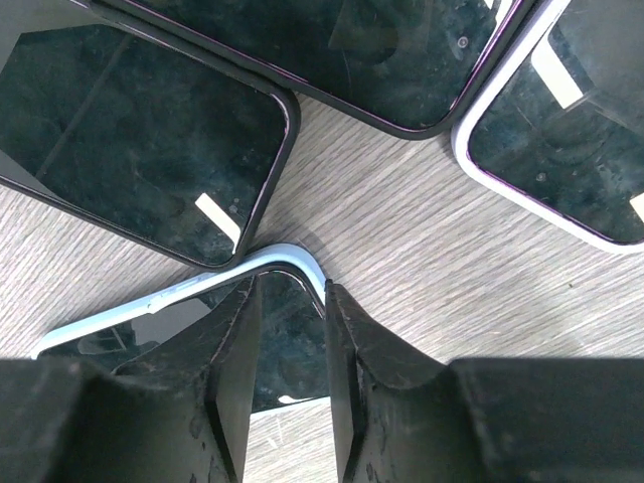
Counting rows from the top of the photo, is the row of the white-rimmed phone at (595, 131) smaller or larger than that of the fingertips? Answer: Smaller
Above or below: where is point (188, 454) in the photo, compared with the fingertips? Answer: Below
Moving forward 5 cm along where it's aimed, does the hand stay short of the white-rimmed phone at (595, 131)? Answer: Nope
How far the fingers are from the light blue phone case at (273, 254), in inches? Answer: 0.8 in
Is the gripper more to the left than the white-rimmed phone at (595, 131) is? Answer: Yep
